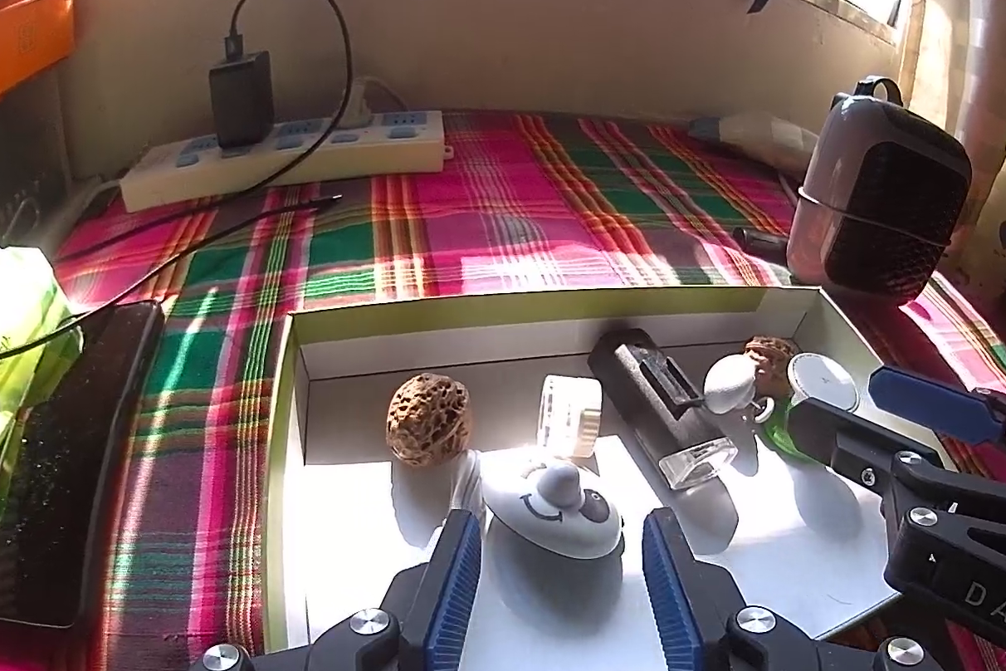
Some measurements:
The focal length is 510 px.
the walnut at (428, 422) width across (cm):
2.7
